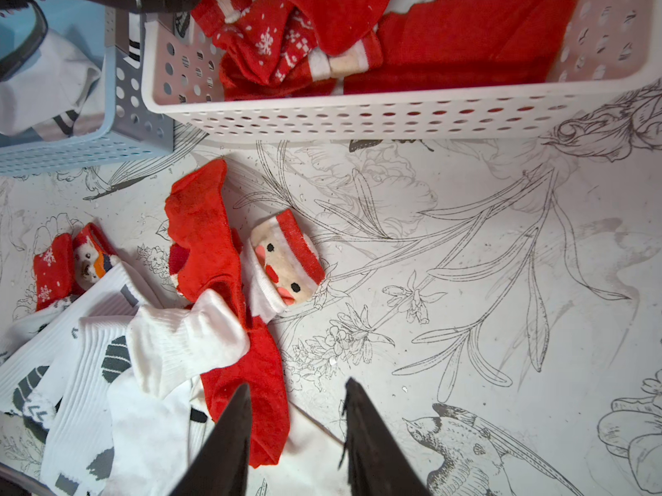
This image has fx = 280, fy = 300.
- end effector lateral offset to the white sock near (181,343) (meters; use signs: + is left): 0.10
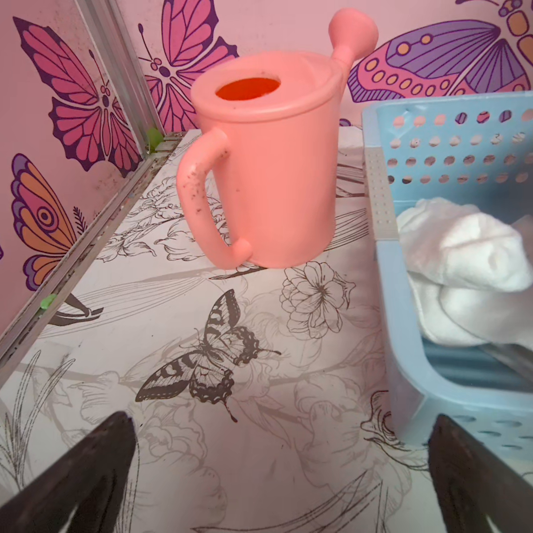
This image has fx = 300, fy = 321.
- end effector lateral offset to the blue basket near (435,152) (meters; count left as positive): -0.12
